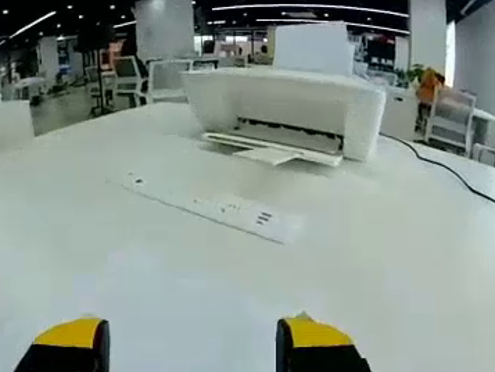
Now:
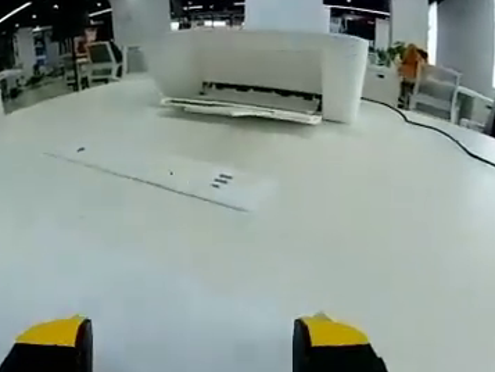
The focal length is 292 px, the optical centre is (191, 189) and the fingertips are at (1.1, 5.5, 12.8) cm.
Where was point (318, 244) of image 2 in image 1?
[336, 272]
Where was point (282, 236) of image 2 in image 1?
[309, 265]
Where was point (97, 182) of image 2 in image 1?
[143, 210]
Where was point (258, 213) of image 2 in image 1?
[291, 245]
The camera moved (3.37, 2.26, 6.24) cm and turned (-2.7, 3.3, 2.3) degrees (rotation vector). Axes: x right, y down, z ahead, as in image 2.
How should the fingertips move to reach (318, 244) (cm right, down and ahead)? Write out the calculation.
Same point in image 1: (336, 272)
Lens distortion: too large to triangulate
Depth: about 18.4 cm
Right of the camera: about 8.7 cm
Down from the camera: about 3.8 cm
Offset = (right, down, depth) - fingertips = (8.7, 3.8, 18.4) - (1.1, 5.5, 12.8) = (7.6, -1.7, 5.6) cm
Would closing now pinch that exact spot? no
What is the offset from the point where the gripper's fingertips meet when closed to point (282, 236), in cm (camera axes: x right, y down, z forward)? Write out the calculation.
Same point in image 1: (309, 265)
Lens distortion: too large to triangulate
Depth: about 19.5 cm
Right of the camera: about 6.3 cm
Down from the camera: about 3.3 cm
Offset = (right, down, depth) - fingertips = (6.3, 3.3, 19.5) - (1.1, 5.5, 12.8) = (5.2, -2.2, 6.7) cm
Would closing now pinch that exact spot? no
